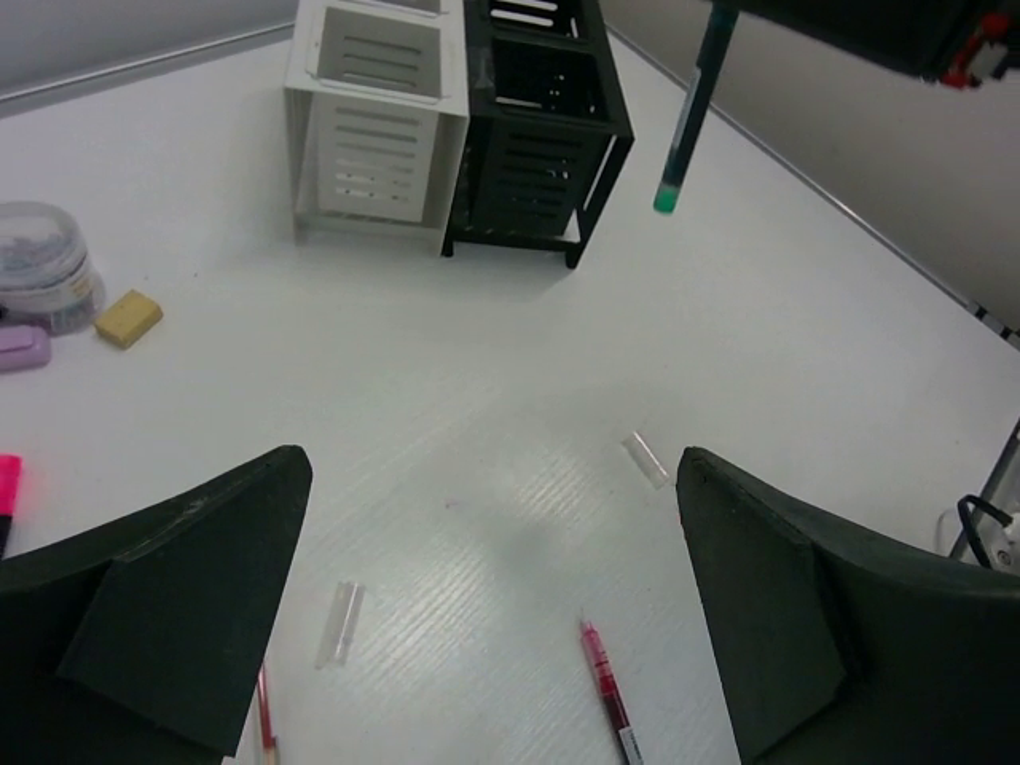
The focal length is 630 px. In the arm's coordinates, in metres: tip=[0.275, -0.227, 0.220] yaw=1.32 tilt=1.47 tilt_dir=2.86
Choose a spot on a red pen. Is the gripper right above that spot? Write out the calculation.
Red pen: at (590, 636)
Where the gripper would land: (414, 644)
Offset right in the picture ~ 0.099 m
Offset up in the picture ~ 0.008 m
Picture right, in the arm's axes = (cos(yaw), sin(yaw)) = (cos(1.32), sin(1.32)) = (0.248, 0.969)
Picture up, in the arm's axes = (-sin(yaw), cos(yaw)) = (-0.969, 0.248)
Move = offset right * picture right + offset up * picture up = 0.099 * (0.248, 0.969) + 0.008 * (-0.969, 0.248) = (0.017, 0.098) m
Goal = tip + move = (0.275, -0.227) + (0.017, 0.098) = (0.292, -0.129) m
Distance to move = sqrt(0.017**2 + 0.098**2) = 0.099 m
Lined up (within 0.02 m)? 0.099 >= 0.02, so no
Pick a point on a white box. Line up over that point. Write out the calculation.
White box: at (376, 70)
Where the gripper would land: (414, 644)
Offset right in the picture ~ -0.064 m
Offset up in the picture ~ 0.354 m
Picture right, in the arm's axes = (cos(yaw), sin(yaw)) = (cos(1.32), sin(1.32)) = (0.248, 0.969)
Picture up, in the arm's axes = (-sin(yaw), cos(yaw)) = (-0.969, 0.248)
Move = offset right * picture right + offset up * picture up = -0.064 * (0.248, 0.969) + 0.354 * (-0.969, 0.248) = (-0.359, 0.026) m
Goal = tip + move = (0.275, -0.227) + (-0.359, 0.026) = (-0.084, -0.201) m
Distance to move = sqrt((-0.359)**2 + 0.026**2) = 0.360 m
Lined up before the move (within 0.02 m)? 0.360 >= 0.02, so no
